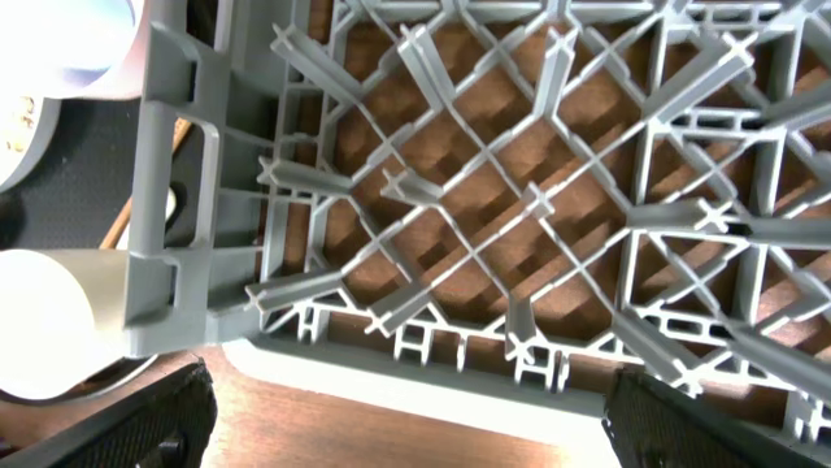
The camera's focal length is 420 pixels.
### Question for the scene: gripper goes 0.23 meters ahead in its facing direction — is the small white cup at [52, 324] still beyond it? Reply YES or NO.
NO

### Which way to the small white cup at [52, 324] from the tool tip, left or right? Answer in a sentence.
Relative to the end effector, the small white cup at [52, 324] falls on the left.

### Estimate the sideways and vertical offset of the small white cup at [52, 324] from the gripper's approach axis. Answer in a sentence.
The in-plane displacement from the gripper axis to the small white cup at [52, 324] amounts to 0.178 meters to the left and 0.055 meters down.

